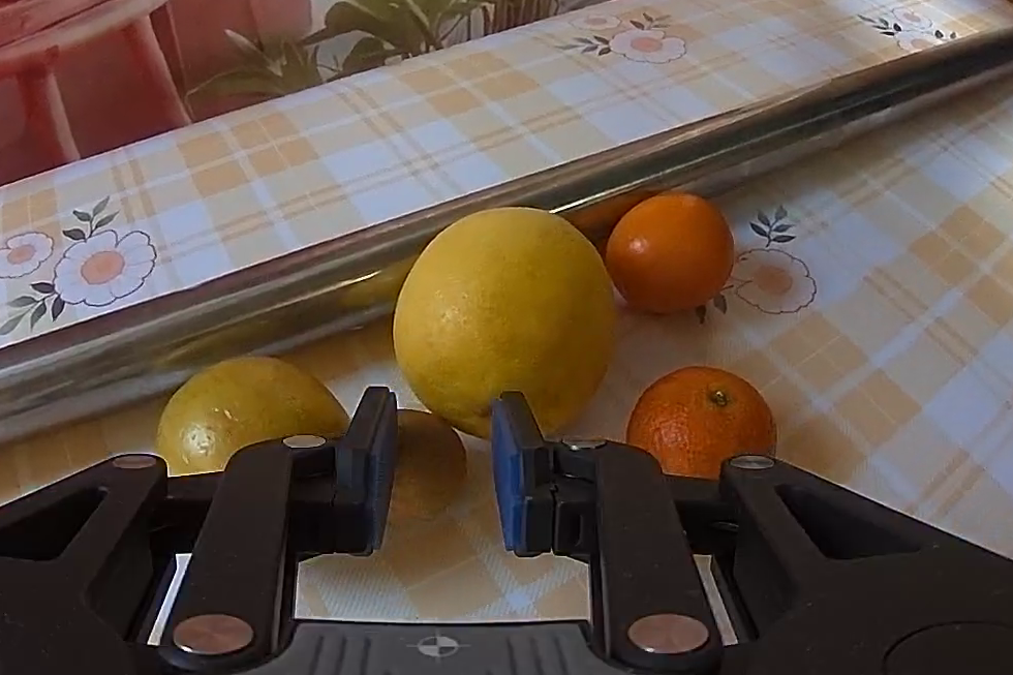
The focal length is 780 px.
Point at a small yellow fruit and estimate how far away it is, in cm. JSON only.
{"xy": [430, 462], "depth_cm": 17.3}
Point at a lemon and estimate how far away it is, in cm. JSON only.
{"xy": [244, 410], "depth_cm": 15.7}
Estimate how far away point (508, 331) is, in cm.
17.0
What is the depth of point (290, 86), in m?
0.651
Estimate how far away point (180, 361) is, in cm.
19.8
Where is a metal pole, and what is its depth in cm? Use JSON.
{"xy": [290, 302], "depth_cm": 20.6}
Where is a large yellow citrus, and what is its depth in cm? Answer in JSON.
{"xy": [502, 317], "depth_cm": 17.1}
